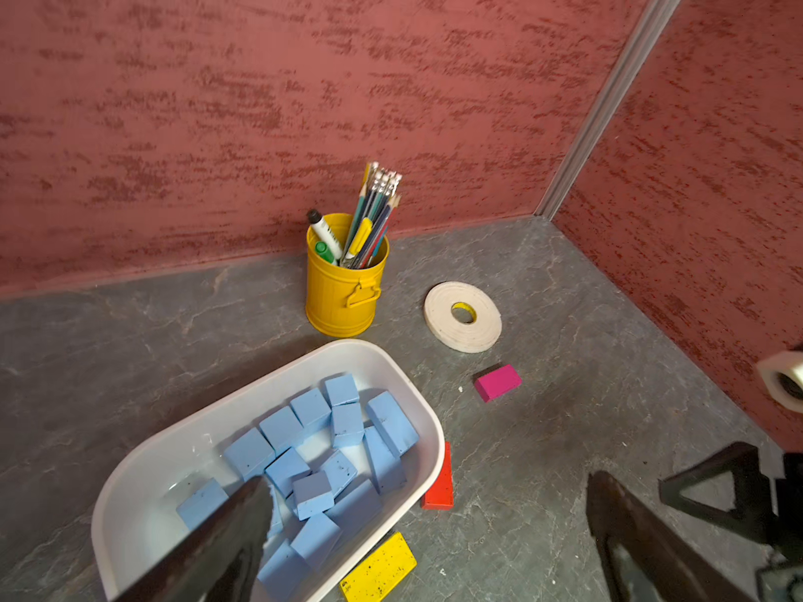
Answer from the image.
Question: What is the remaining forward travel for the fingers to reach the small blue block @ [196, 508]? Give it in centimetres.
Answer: Approx. 10 centimetres

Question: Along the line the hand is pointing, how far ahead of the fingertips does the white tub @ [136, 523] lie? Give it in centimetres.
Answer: Approx. 10 centimetres

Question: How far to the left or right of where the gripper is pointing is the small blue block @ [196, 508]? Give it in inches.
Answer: 7 inches to the left

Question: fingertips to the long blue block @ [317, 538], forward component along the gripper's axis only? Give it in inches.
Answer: Approx. 4 inches

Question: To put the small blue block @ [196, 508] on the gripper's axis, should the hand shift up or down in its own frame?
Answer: Down

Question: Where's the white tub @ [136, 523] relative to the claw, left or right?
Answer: Left

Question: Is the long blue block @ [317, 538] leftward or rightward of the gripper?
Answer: Left

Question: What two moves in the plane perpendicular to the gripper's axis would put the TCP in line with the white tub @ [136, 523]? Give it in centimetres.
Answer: 23 centimetres to the left, 18 centimetres down

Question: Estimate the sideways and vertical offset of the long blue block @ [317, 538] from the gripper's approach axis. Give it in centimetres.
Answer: 9 centimetres to the left, 20 centimetres down

